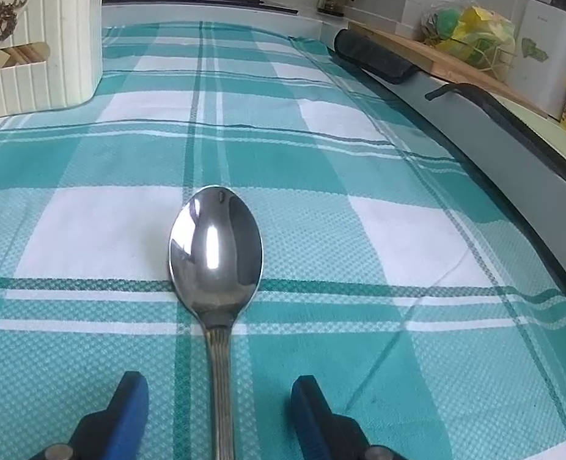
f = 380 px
[request] Is the camera more than 0.1 m away from the spot at x=102, y=139? Return a boolean.
[reply] true
[request] Is the camera more than 0.4 m away from the spot at x=126, y=208? Return a boolean.
[reply] false
[request] Is the camera more than 0.03 m away from the spot at x=55, y=455? Return a boolean.
[reply] true
[request] Is the camera more than 0.2 m away from the spot at x=59, y=377? Return a boolean.
[reply] false
